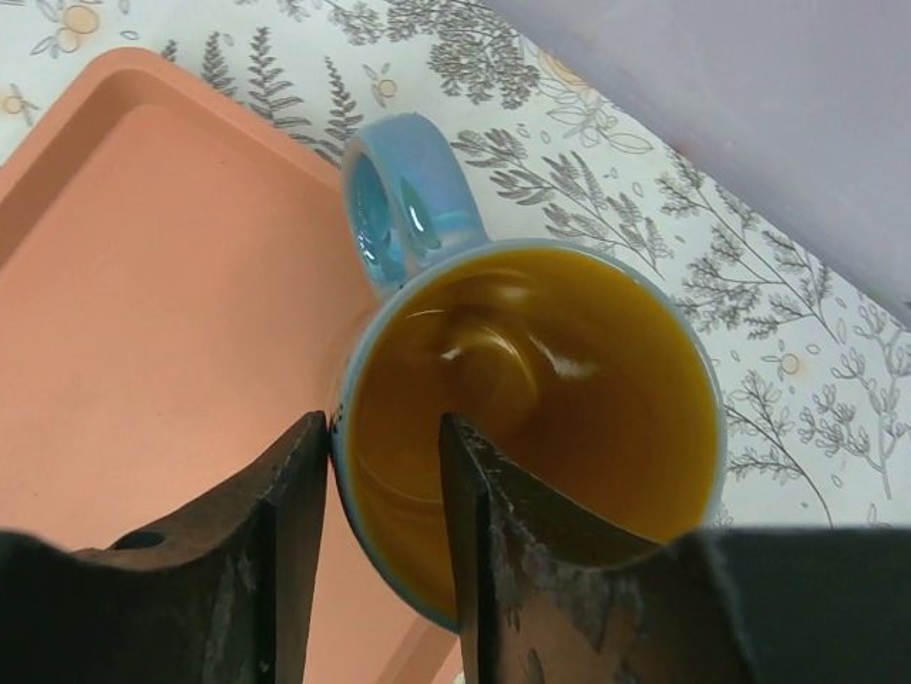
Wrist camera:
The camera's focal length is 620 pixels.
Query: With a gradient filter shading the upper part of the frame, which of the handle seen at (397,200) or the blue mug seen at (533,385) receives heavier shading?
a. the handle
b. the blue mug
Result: a
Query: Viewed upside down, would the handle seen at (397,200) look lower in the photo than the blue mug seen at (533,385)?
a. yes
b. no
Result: a
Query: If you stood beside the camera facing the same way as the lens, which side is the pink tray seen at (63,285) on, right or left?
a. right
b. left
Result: b
